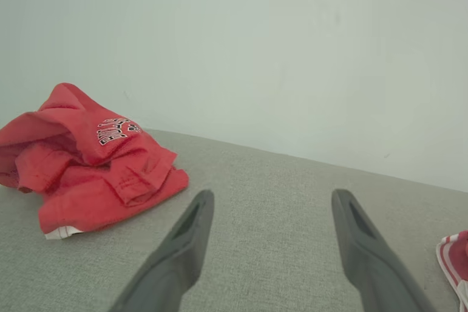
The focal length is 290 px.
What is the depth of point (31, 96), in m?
0.639
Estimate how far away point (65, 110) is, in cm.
27.3
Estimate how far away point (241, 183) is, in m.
0.395
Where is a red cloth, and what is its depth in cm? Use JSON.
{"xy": [70, 152], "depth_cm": 28.8}
